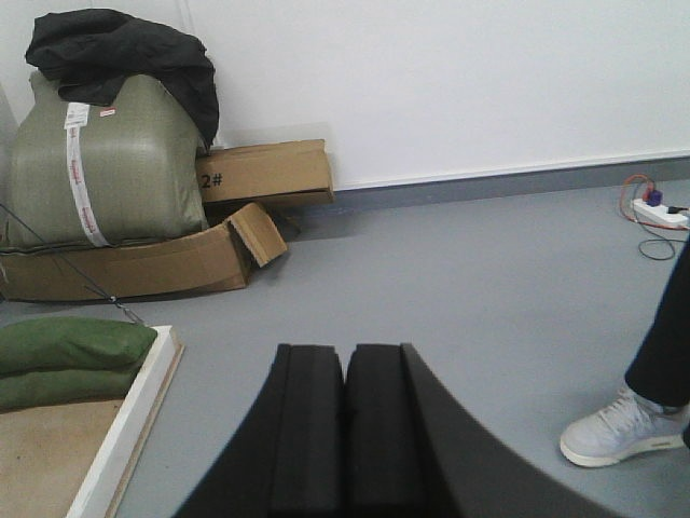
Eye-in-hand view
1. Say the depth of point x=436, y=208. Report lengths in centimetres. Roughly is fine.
229 cm.
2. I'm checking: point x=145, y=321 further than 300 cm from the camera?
No.
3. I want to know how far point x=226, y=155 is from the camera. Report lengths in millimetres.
2064 mm.
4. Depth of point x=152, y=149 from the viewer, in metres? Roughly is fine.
1.72 m.
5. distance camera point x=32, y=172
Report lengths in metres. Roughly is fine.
1.69 m.
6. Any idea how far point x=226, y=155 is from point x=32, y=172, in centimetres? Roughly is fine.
65 cm.
